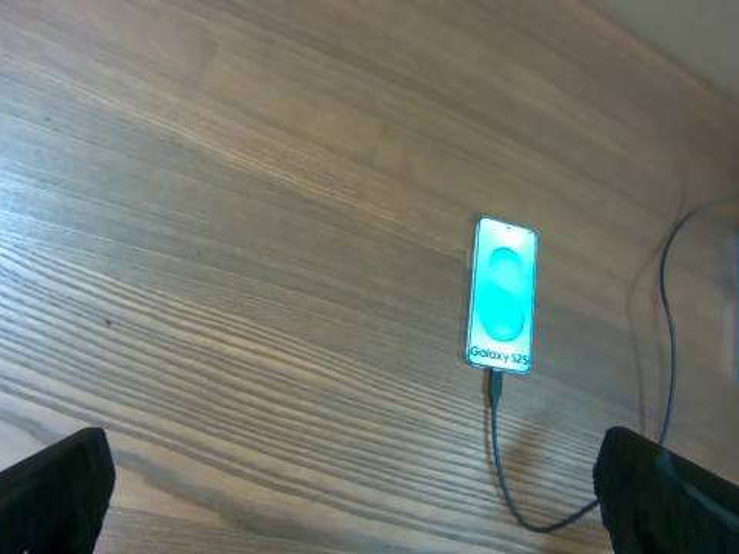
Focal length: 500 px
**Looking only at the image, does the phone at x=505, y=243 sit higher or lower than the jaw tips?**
In the image, the phone at x=505, y=243 appears higher than the jaw tips.

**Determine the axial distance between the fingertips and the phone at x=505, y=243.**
The phone at x=505, y=243: 0.39 m.

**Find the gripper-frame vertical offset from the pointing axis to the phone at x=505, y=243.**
Move the gripper 0.11 m down.

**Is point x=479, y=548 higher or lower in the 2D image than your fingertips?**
In the 2D image, point x=479, y=548 appears lower than the fingertips.

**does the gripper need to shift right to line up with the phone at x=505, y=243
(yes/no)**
Yes.

